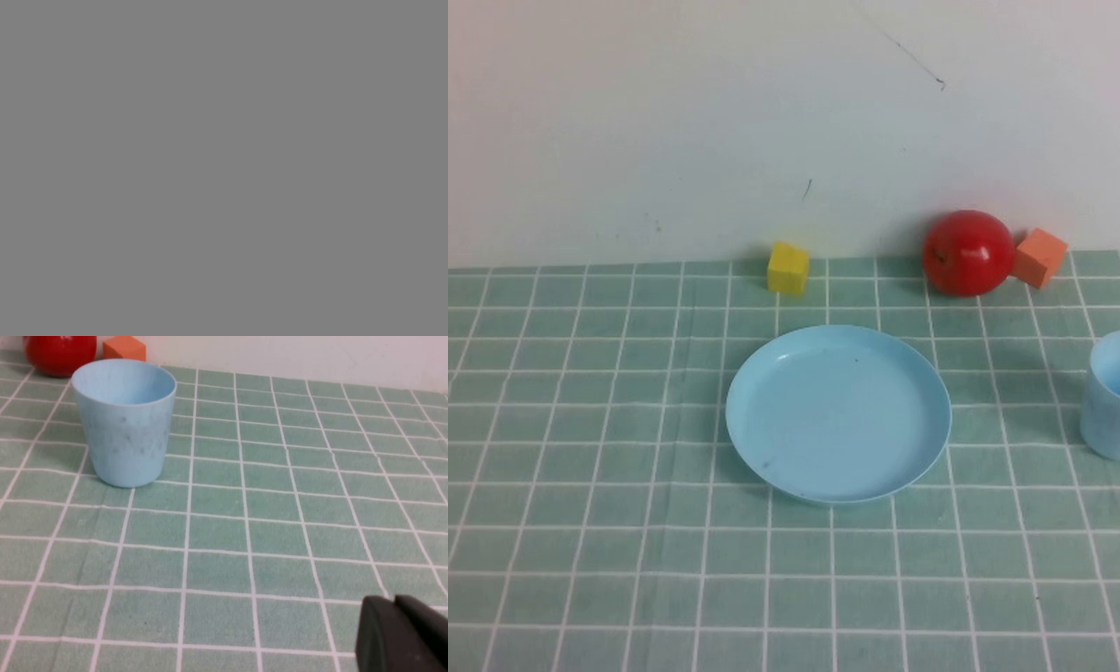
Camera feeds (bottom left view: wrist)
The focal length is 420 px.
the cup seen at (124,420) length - 4.2 inches
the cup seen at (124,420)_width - 2.8 inches
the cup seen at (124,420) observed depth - 12.4 inches
